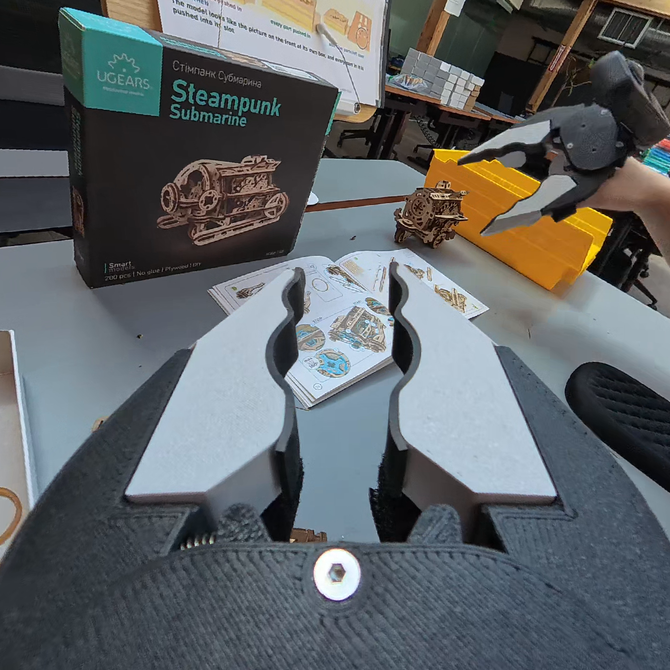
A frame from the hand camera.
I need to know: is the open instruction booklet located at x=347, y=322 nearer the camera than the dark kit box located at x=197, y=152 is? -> No.
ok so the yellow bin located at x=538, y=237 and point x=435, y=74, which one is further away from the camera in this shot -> That would be point x=435, y=74.
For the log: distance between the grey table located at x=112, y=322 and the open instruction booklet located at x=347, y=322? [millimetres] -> Estimated: 180 millimetres.
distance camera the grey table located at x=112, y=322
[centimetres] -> About 28.1 centimetres.
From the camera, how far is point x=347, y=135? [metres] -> Looks like 3.837 metres.
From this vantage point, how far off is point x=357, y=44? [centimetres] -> 44.1 centimetres.
